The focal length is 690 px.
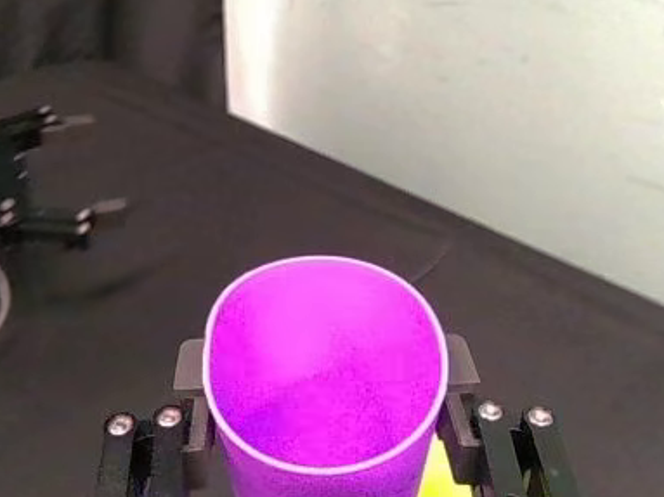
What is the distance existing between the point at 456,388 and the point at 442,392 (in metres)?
0.011

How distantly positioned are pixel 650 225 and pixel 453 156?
0.248 meters

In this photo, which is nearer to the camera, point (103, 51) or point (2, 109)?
point (2, 109)

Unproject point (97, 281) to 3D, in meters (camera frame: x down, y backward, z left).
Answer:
(0.024, -0.482, 0.169)

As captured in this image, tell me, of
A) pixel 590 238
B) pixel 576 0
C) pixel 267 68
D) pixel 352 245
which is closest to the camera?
pixel 352 245

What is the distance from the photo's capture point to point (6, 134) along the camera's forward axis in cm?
40.6

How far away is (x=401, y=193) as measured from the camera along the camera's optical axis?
60.0cm

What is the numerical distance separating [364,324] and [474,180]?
0.715 m

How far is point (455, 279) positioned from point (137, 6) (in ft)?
2.017

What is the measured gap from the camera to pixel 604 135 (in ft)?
2.426

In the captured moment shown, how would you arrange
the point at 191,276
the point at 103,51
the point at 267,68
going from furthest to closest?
the point at 267,68
the point at 103,51
the point at 191,276

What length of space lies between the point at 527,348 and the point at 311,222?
7.83 inches

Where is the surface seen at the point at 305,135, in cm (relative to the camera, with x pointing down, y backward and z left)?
(-17.7, -106.5, 4.2)

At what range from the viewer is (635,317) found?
47.7 cm

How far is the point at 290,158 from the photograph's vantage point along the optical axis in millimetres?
647

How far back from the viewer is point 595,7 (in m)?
0.690

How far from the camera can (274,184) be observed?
607mm

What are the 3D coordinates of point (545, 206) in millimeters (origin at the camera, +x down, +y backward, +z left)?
(-50, -824, -250)

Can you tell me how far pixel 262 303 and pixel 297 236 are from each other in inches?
13.93

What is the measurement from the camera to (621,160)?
73.7 cm

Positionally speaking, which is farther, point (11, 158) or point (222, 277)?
point (222, 277)

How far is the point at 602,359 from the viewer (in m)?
0.443

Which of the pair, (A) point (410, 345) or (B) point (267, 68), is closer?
(A) point (410, 345)
